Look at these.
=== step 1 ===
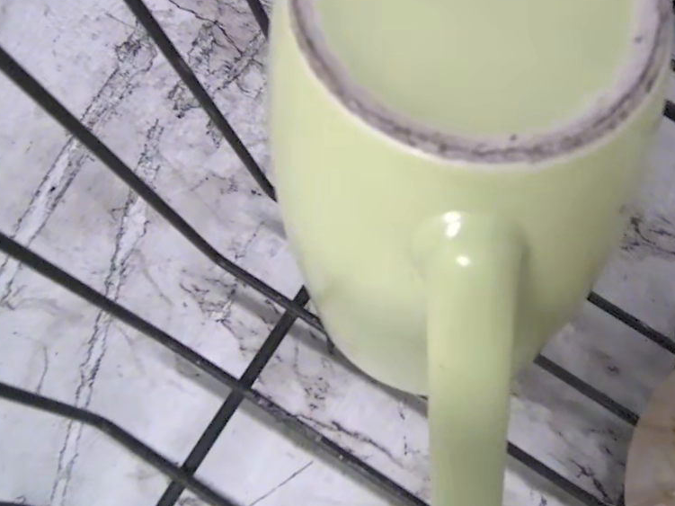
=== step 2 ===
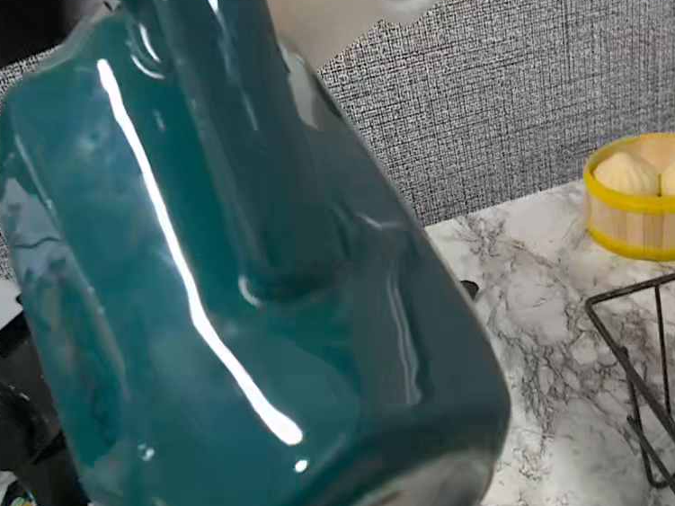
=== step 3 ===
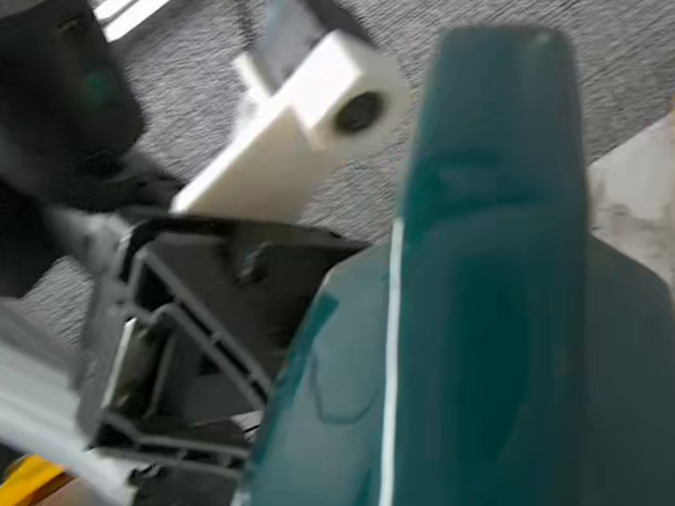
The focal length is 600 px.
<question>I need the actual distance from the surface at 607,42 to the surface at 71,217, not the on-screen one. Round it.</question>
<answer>61 centimeters</answer>
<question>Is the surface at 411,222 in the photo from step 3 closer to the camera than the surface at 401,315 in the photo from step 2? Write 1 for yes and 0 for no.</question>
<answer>1</answer>
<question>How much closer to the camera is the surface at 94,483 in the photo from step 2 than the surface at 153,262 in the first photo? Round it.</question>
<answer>12 centimeters</answer>
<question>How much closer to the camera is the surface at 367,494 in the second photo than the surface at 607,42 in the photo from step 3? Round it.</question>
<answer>57 centimeters</answer>
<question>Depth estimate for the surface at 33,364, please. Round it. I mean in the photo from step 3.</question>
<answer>49 centimeters</answer>
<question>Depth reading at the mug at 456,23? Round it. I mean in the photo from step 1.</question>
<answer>8 centimeters</answer>
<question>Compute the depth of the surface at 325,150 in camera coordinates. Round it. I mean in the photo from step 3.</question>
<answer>20 centimeters</answer>
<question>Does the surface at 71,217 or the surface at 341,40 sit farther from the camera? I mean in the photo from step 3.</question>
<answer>the surface at 71,217</answer>
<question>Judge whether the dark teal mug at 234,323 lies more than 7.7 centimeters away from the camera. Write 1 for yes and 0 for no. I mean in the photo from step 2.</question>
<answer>1</answer>
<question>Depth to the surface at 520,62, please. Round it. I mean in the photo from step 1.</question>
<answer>8 centimeters</answer>
